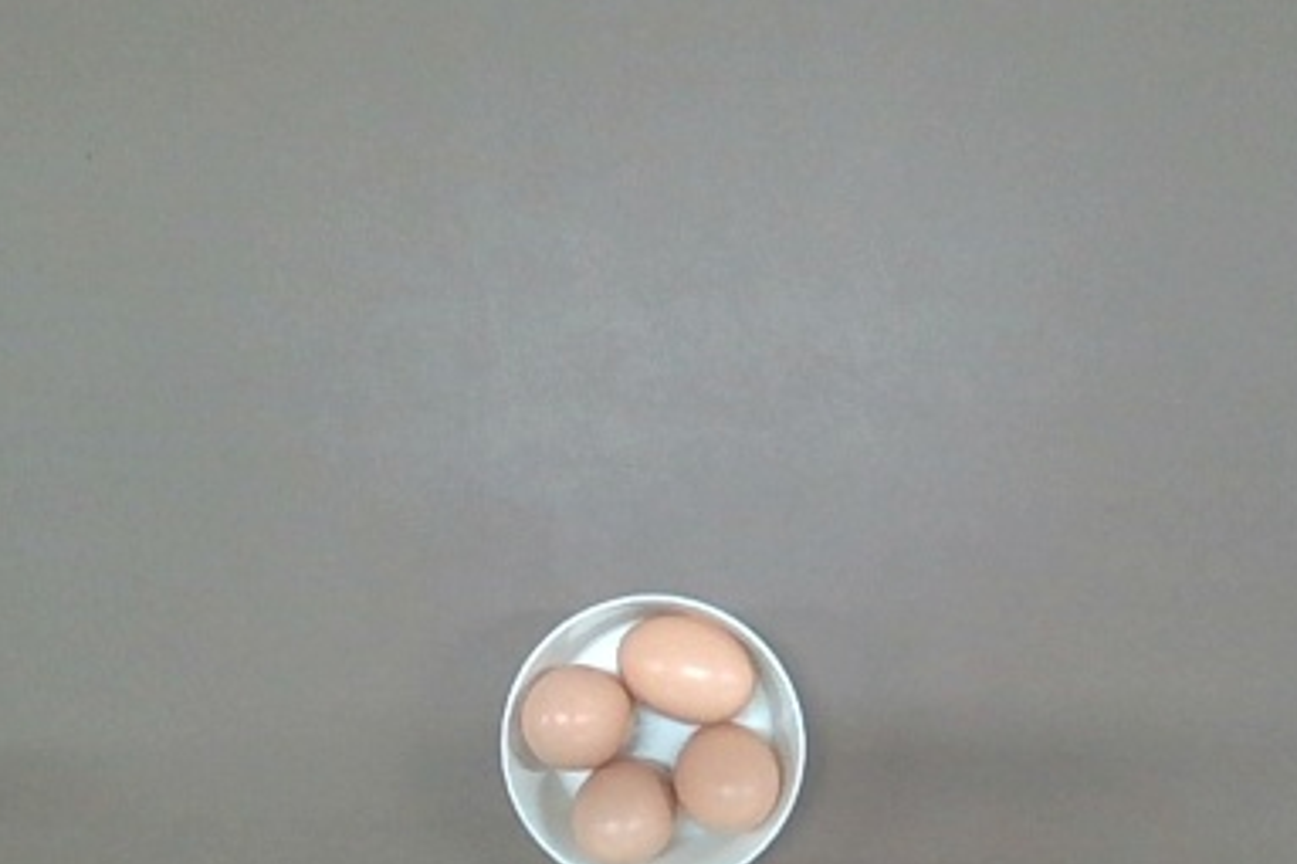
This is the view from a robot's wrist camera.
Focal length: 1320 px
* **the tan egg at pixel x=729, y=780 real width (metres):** 0.042
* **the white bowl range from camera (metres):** 0.527
